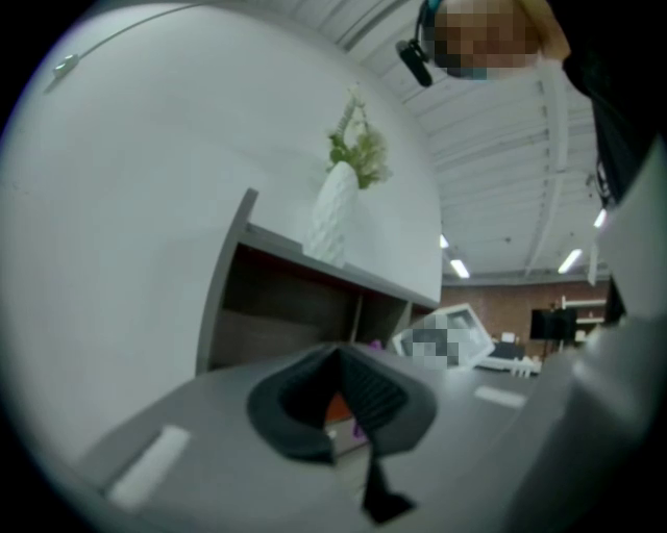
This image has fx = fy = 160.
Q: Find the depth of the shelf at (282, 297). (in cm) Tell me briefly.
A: 28.1 cm, roughly.
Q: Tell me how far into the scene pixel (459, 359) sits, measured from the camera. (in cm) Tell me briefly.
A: 10.3 cm from the camera.
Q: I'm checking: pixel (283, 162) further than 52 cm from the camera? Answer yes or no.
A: no
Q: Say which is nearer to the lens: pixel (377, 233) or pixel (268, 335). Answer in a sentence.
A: It looks like pixel (268, 335) is nearer.
